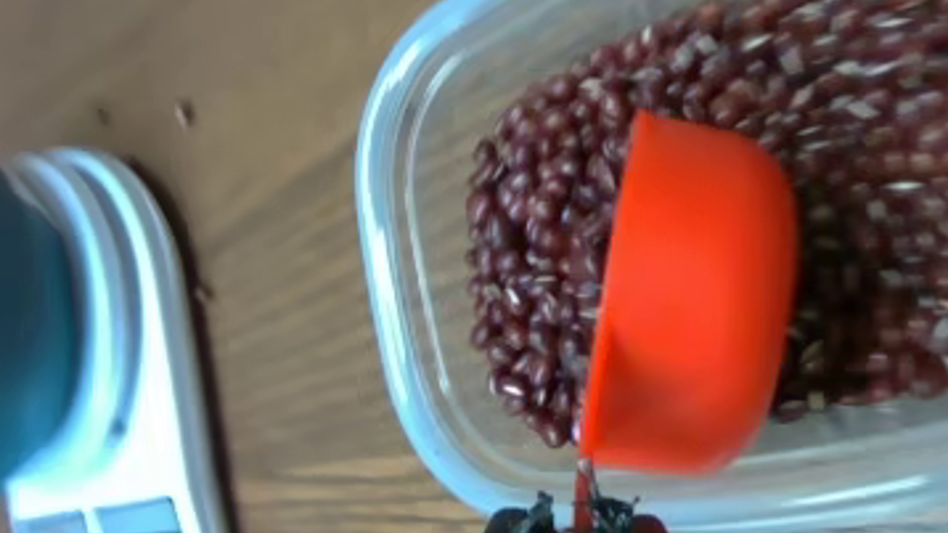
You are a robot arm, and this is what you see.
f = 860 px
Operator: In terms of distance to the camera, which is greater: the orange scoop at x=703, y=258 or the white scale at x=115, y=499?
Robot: white scale
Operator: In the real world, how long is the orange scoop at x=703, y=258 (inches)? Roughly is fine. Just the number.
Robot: 2
